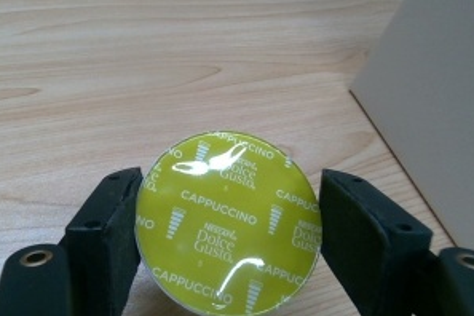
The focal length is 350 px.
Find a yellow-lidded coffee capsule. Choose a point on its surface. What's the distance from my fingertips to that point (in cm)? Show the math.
Where the fingertips would meet: at (226, 198), depth ~ 11.4 cm
Yellow-lidded coffee capsule: at (227, 219), depth ~ 8.2 cm
Ahead = object depth - fingertip depth = 8.2 - 11.4 = -3.2 cm
Right of the fingertips ~ -0.2 cm
Down from the fingertips ~ 0.3 cm
Total distance = sqrt(ahead**2 + right**2 + down**2) = sqrt((-3.2)**2 + (-0.2)**2 + 0.3**2) = 3.2 cm
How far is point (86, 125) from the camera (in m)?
0.165
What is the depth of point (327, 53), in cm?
22.2
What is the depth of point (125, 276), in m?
0.081
